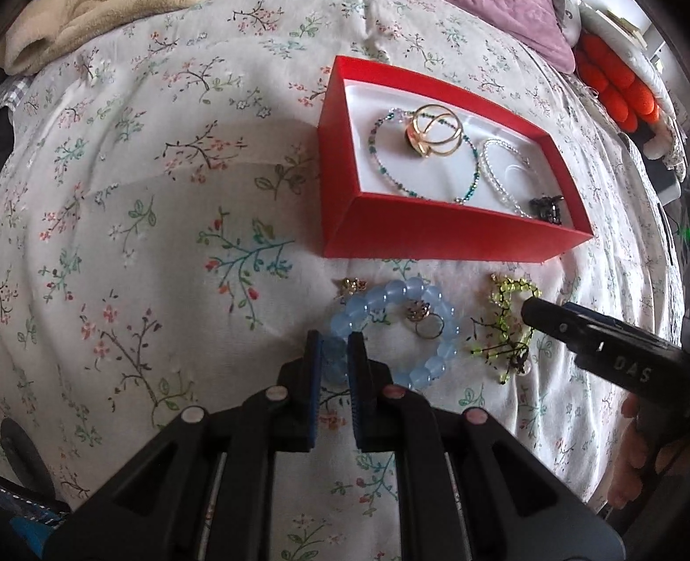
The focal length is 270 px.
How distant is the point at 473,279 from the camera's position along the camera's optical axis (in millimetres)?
157

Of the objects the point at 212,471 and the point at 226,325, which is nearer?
the point at 212,471

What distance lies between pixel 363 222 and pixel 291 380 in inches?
2.52

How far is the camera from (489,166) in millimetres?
137

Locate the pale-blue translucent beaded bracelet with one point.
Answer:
[406,330]

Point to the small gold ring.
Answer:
(429, 326)

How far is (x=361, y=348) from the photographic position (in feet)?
0.346

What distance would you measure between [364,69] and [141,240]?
0.149 m

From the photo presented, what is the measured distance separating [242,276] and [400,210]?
74 millimetres

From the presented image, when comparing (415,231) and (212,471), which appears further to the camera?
(415,231)

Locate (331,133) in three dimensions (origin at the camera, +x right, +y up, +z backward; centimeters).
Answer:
(-0.6, 6.9, -11.6)

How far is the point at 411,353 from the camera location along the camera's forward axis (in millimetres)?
134

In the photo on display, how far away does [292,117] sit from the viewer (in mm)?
149

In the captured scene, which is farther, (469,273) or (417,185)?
(469,273)

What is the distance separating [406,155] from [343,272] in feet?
0.218

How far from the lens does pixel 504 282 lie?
0.524 feet

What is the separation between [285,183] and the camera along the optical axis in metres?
0.134

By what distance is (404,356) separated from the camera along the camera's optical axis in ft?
0.436

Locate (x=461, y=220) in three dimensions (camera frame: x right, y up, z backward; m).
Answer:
(0.048, 0.024, -0.104)
